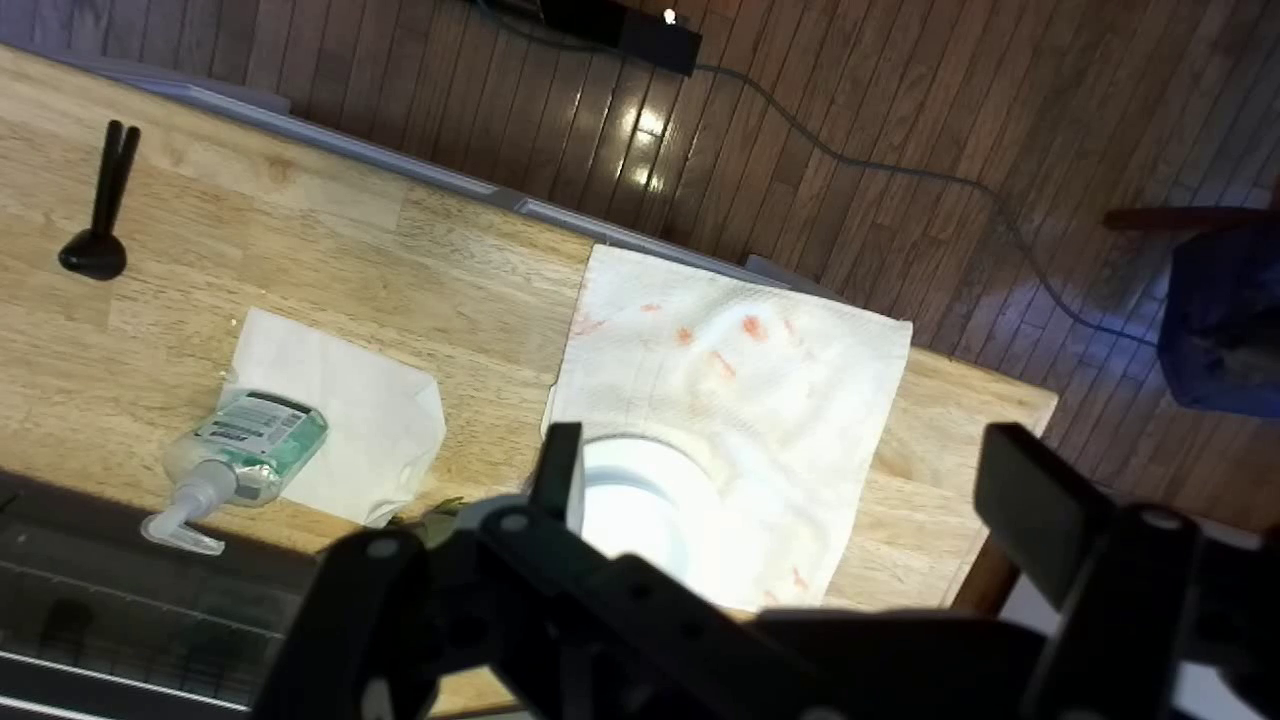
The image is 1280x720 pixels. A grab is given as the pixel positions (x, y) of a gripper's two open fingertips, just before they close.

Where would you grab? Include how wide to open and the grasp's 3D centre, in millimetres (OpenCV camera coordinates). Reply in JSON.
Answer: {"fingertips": [[71, 204], [139, 217]], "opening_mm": 46, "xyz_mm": [-383, -109, 521]}

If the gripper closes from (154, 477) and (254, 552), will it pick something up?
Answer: Yes

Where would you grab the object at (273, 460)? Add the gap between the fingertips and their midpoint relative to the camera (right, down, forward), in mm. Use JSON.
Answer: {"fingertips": [[158, 487], [252, 539]], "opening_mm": 60, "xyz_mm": [-262, 88, 438]}

